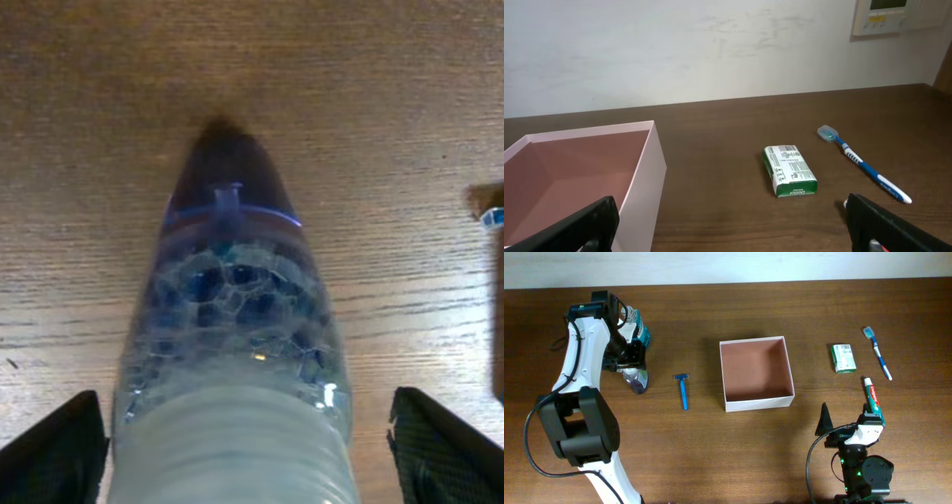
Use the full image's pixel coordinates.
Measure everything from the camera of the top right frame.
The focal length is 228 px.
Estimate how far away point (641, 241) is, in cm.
24.0
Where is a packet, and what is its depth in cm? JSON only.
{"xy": [790, 169], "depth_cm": 32.0}
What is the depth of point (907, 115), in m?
0.485
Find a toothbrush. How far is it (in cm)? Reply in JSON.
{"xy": [864, 167], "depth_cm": 33.9}
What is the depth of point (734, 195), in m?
0.324
